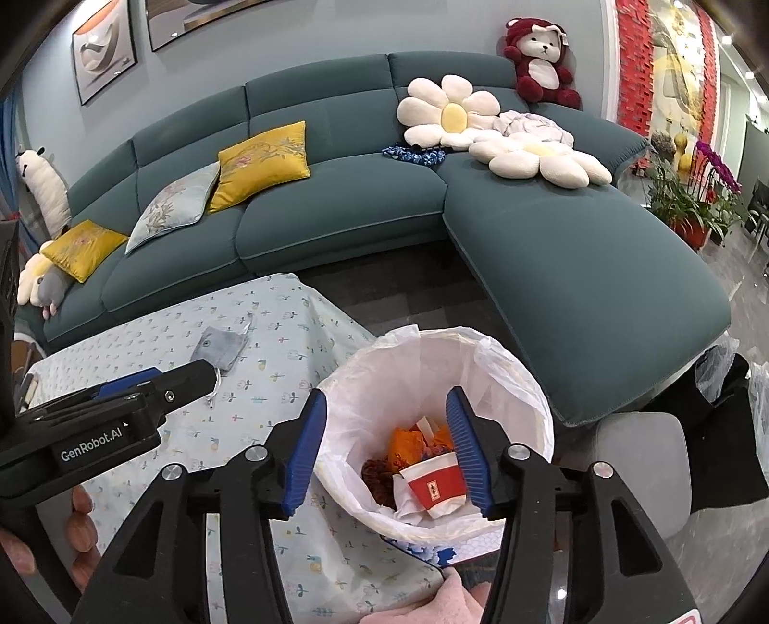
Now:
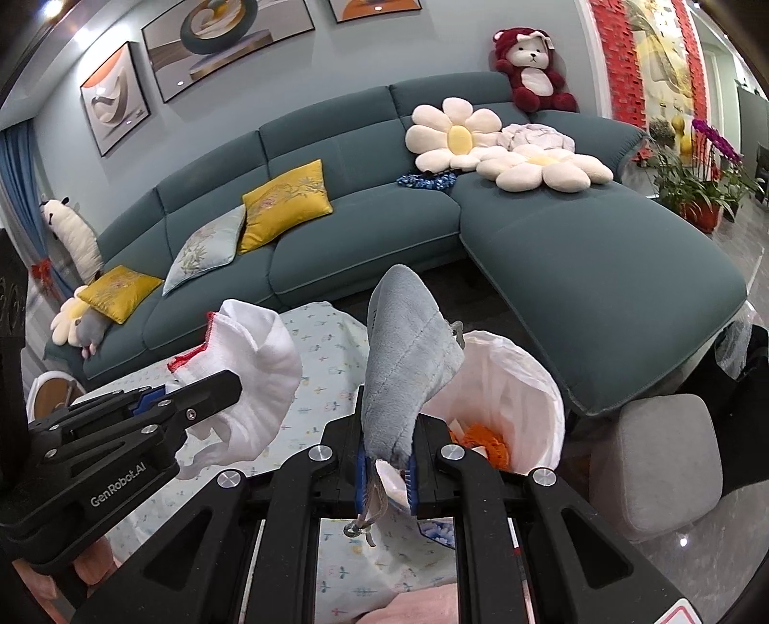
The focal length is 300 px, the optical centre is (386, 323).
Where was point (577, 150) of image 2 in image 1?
[575, 147]
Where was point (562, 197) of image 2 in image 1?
[556, 191]
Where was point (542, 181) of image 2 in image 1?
[538, 171]
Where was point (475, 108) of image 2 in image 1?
[474, 89]
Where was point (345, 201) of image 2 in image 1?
[325, 166]
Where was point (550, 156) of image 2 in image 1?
[547, 148]
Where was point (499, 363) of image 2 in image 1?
[484, 366]
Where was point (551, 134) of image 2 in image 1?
[551, 127]
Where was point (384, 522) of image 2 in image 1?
[344, 531]
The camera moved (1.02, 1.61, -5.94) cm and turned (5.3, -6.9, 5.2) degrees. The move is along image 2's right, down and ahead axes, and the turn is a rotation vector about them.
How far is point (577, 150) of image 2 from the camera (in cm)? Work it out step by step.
In image 1: (575, 147)
Lens distortion: too large to triangulate
Estimated depth ≈ 98.0 cm
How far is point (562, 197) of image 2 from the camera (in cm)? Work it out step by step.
In image 1: (556, 191)
Lens distortion: too large to triangulate
Estimated depth ≈ 72.3 cm
